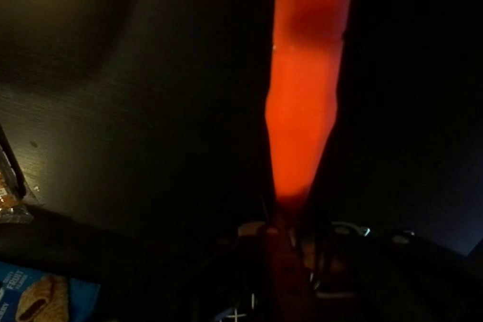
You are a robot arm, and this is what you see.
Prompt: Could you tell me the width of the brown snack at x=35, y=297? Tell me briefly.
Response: Somewhere near 3.8cm.

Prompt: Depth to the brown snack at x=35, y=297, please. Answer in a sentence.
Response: The brown snack at x=35, y=297 sits about 49.9cm away.

